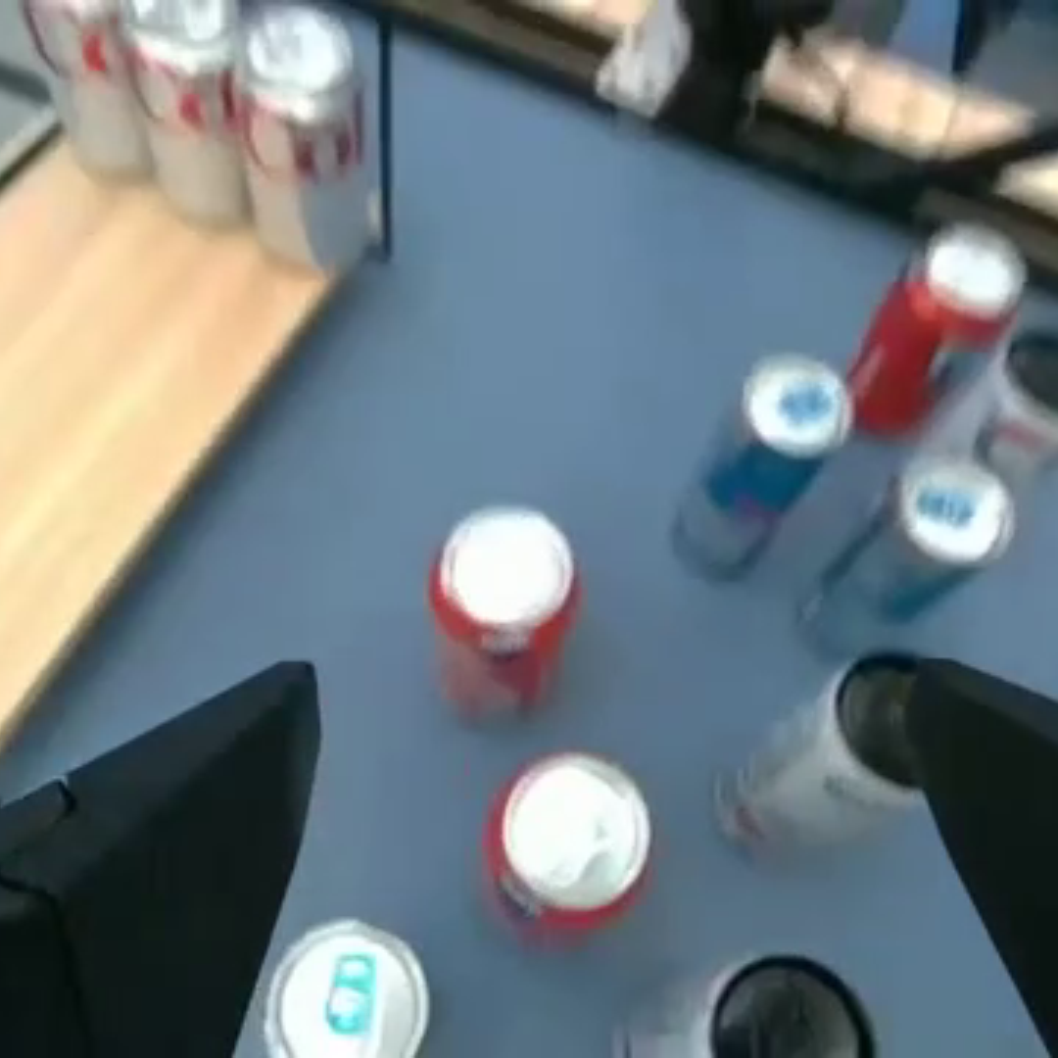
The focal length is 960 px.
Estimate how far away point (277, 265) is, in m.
0.57
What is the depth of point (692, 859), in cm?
47.8
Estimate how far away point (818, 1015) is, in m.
0.31
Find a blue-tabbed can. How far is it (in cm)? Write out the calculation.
Pixel: (938, 530)
Opposite edges: (864, 520), (943, 599)
Span in pixels = √((943 − 864)² + (599 − 520)²) = 112 px
Real span ≈ 5.2 cm
Depth = focal length × real span / span in pixels = 960 × 5.2 / 112 = 44.6 cm
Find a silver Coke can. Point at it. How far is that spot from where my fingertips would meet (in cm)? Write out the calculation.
Where the fingertips would meet: at (614, 706), depth ≈ 11.0 cm
Silver Coke can: at (95, 133), depth ≈ 53.1 cm
Forward = object depth − fingertip depth = 53.1 − 11.0 = 42.1 cm
Right of the fingertips ≈ -25.2 cm
Down from the fingertips ≈ -24.7 cm
Distance = √(forward² + right² + down²) = √(42.1² + (-25.2)² + (-24.7)²) = 54.9 cm
